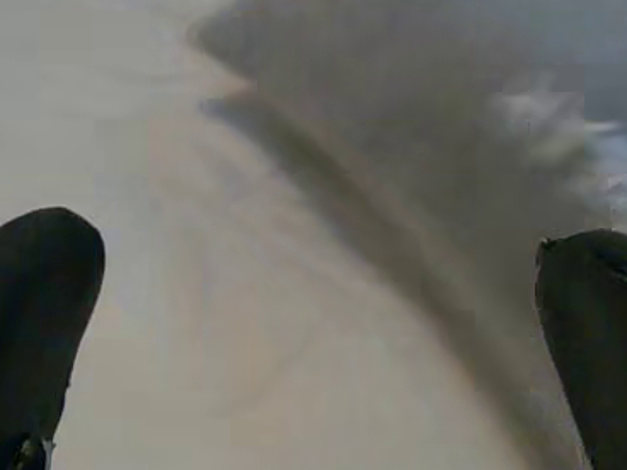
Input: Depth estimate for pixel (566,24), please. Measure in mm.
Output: The estimated depth of pixel (566,24) from the camera is 230 mm.
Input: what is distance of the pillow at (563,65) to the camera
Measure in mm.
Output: The estimated depth of the pillow at (563,65) from the camera is 222 mm.
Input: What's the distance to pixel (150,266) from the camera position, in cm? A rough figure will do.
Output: The camera is separated from pixel (150,266) by 35 cm.
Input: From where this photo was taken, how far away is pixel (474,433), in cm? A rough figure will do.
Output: Pixel (474,433) appears at a camera distance of 29 cm.
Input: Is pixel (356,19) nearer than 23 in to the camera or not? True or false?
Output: True
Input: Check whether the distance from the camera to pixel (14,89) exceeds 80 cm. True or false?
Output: False
